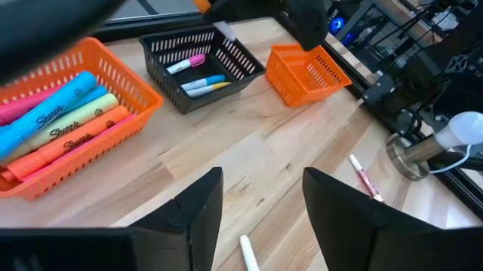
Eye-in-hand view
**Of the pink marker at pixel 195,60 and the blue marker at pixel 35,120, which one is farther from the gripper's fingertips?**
pink marker

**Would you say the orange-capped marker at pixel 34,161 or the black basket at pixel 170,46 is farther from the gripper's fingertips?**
black basket

